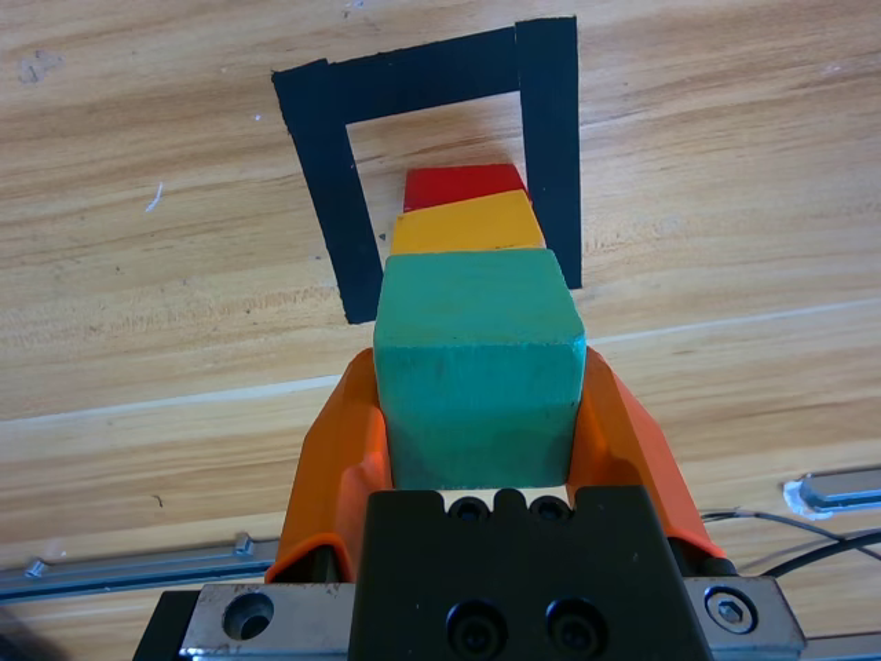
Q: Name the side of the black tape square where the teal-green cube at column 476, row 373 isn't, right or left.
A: left
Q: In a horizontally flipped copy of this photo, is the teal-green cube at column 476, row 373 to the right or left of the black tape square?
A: left
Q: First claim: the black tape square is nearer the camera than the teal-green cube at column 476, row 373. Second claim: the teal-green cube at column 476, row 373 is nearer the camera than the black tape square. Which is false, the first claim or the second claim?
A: the first claim
